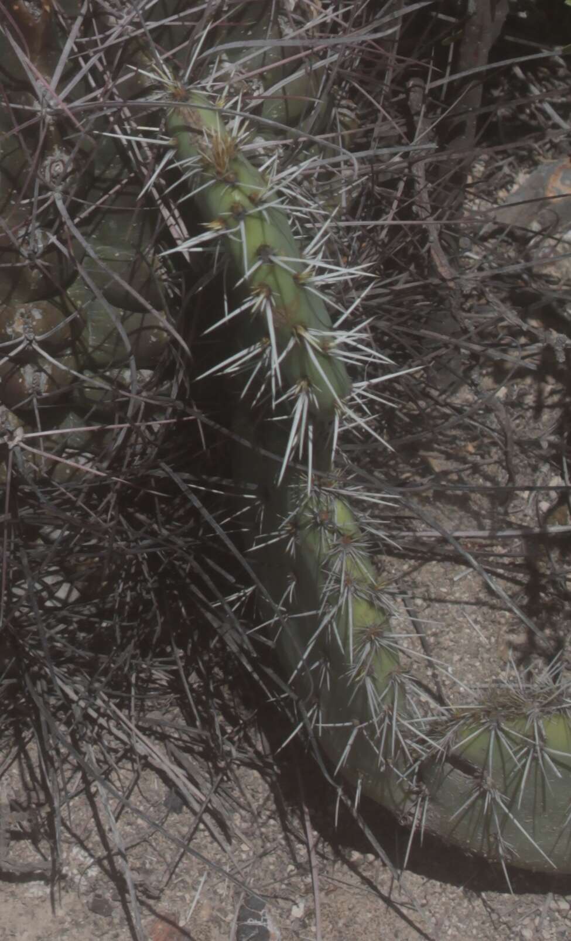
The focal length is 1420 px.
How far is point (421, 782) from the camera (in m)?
0.76
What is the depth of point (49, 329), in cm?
72.5
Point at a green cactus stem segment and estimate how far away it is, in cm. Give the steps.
Location: (257, 250)
Edge pixels: (181, 92), (333, 414)
Size in pixels = √((333 - 181)² + (414 - 92)²) = 356 px
Actual size ≈ 16.0 cm
Depth = focal length · actual size / size in pixels = 1420 · 16.0 / 356 = 63.8 cm
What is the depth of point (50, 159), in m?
0.70
